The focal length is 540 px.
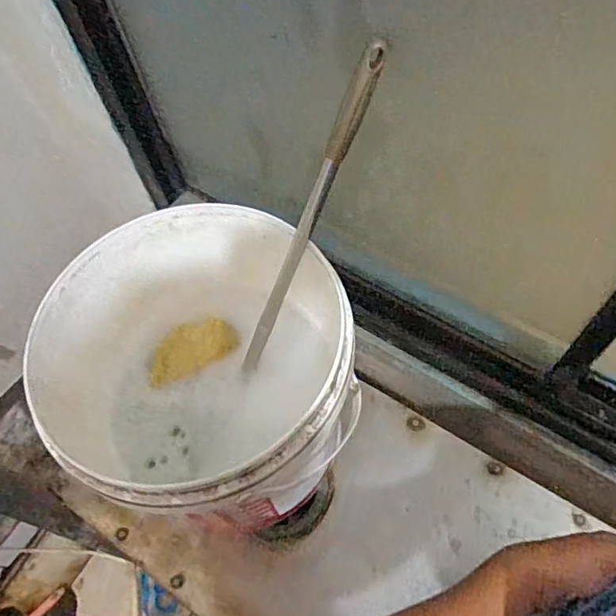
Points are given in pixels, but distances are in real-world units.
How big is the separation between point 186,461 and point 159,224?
0.27 m

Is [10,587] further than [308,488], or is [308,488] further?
[10,587]

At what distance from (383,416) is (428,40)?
52.2 cm

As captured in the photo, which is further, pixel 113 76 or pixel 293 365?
pixel 113 76

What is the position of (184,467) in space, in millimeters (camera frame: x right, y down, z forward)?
(-143, 185, 634)

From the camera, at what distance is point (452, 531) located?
0.69 m

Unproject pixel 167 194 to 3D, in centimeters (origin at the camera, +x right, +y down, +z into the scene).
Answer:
(-24.0, -19.5, 92.1)

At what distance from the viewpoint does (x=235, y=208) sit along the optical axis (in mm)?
604

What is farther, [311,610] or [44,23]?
[44,23]

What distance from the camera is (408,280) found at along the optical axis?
782mm

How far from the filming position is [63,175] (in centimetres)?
114.3

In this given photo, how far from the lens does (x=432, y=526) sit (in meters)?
0.69

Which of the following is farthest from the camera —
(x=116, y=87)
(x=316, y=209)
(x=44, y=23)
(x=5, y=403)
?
(x=44, y=23)

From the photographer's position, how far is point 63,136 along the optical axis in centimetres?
109.2

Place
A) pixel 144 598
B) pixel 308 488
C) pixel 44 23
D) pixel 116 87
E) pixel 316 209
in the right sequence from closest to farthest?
pixel 316 209 → pixel 308 488 → pixel 116 87 → pixel 44 23 → pixel 144 598

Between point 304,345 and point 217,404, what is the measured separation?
12.6 cm

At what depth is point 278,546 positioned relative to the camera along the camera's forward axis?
0.69m

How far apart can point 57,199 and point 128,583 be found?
0.88m

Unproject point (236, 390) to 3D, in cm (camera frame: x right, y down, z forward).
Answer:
(-8.7, 10.0, 66.0)

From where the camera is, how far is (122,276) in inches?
24.33

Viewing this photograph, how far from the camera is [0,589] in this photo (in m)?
1.33

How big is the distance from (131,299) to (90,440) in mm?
165

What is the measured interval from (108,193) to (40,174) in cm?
17.2
